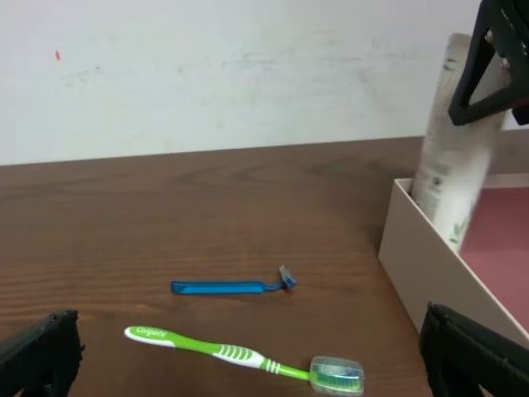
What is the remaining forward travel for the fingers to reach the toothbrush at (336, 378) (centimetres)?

9.5 cm

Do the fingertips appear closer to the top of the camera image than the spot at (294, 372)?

Yes

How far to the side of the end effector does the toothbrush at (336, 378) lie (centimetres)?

Right by 6.5 cm

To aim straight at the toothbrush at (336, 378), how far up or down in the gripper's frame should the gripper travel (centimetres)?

Down by 14.7 cm

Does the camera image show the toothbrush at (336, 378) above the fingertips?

No

